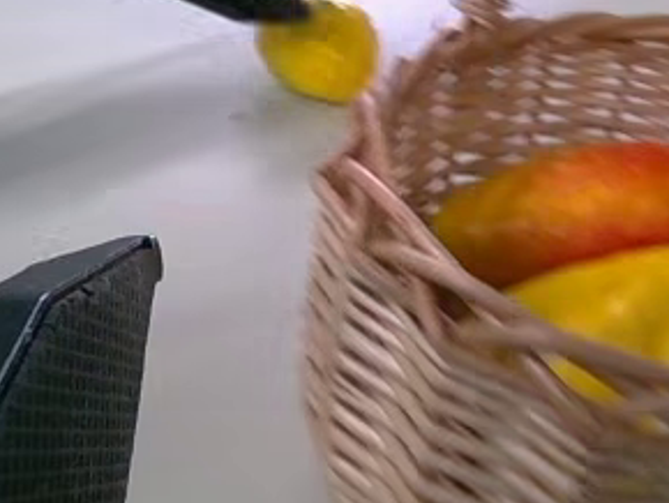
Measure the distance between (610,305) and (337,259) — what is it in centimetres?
8.3

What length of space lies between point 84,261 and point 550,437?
0.12 m

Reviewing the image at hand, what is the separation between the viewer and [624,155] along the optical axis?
297 millimetres

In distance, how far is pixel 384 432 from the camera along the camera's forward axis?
21.8 centimetres

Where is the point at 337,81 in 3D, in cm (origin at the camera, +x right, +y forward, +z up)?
(0.2, 42.9, 8.0)

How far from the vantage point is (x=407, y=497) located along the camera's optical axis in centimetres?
21.9

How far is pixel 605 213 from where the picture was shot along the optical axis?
286 mm

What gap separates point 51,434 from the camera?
0.07 meters

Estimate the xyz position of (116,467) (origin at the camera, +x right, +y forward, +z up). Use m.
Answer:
(-0.020, 0.086, -0.020)

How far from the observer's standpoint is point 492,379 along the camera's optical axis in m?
0.18

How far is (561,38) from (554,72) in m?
0.01

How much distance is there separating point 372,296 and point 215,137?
0.24 metres

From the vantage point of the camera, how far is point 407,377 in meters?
0.20

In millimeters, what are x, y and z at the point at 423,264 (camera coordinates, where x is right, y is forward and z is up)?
(19, 190, -3)

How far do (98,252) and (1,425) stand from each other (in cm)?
3.2

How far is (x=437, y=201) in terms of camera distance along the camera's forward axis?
0.31 m

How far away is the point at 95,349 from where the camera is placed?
0.08 metres

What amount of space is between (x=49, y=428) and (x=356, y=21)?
14.50 inches
